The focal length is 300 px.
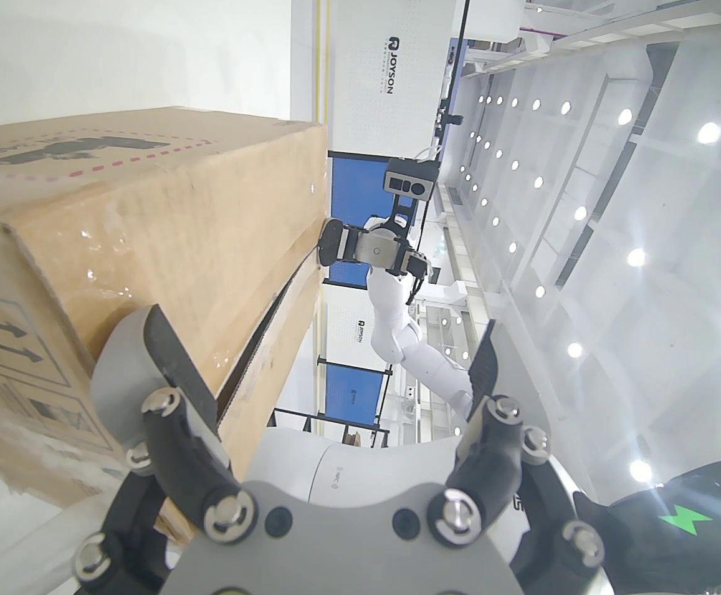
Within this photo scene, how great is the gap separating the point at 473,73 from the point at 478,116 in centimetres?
81.7

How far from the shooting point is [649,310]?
11.998ft

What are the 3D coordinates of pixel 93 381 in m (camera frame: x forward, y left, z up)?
(0.069, 0.068, -0.021)

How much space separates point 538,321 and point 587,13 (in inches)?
174.33

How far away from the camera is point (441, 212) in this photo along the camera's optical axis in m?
7.043

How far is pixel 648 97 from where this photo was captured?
3.662 m

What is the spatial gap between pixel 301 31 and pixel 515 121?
577.6 centimetres

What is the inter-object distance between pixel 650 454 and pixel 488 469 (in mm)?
5037

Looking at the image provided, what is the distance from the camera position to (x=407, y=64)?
7.748 feet

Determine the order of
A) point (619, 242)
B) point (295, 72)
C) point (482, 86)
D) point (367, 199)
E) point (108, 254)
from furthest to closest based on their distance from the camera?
point (482, 86) > point (619, 242) > point (367, 199) > point (295, 72) > point (108, 254)

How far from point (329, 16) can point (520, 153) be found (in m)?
5.150

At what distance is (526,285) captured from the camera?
18.682 feet

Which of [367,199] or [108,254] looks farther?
[367,199]

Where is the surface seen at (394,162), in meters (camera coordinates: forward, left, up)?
(0.386, -0.043, 0.171)

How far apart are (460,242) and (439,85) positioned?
16.503 ft

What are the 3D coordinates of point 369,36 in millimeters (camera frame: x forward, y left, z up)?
(2303, -70, 2008)

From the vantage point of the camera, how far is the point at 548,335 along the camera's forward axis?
511.7 cm

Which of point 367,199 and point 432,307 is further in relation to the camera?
point 432,307

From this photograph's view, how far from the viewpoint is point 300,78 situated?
7.175 ft

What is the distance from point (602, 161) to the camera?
4307mm

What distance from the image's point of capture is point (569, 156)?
4804mm

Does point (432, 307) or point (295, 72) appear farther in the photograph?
point (432, 307)

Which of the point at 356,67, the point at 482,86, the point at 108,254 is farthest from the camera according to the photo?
the point at 482,86
